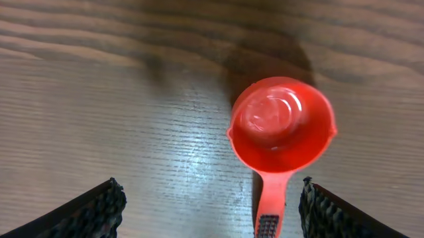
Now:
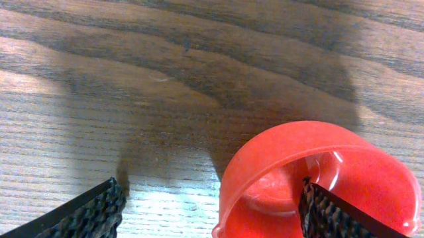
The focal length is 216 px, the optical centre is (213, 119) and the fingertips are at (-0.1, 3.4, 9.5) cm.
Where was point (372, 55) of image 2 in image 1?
[319, 42]
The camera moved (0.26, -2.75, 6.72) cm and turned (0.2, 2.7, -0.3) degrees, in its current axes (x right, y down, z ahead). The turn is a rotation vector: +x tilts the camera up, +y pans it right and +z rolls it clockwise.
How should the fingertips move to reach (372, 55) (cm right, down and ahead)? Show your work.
Match in image 1: (319, 42)
Lens distortion: small
Without the rotation = (319, 42) rotated by (-0.2, -2.7, 0.3) degrees = (307, 45)
Shift in x = 307 - 372 = -65 px
Pixels from centre = 307 - 213 = 94 px
Depth = (focal length * move right - pixels from centre * move ahead) / shift = (216 * 0.26 - 94 * 6.72) / (-65) = (56.16 - 631.68) / (-65) = -575.52 / (-65) = 8.9 cm
Right of the camera = (x - centre x) * depth / focal length = (372 - 213) * 8.9 / 216 = 6.6 cm
Down from the camera = (y - centre y) * depth / focal length = (55 - 119) * 8.9 / 216 = -2.6 cm
From the fingertips = (right, down, depth) - fingertips = (6.6, -2.6, 8.9) - (-0.1, 3.4, 9.5) = (6.7, -6.0, -0.6) cm
If I closed now, would that point be between the fingertips? no
